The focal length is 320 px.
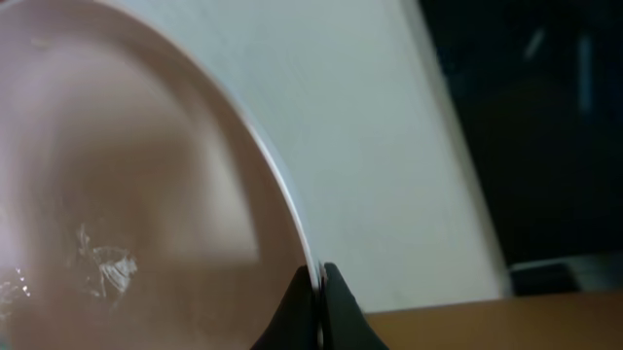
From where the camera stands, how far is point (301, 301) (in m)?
0.07

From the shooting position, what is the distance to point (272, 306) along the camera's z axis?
4.48 inches
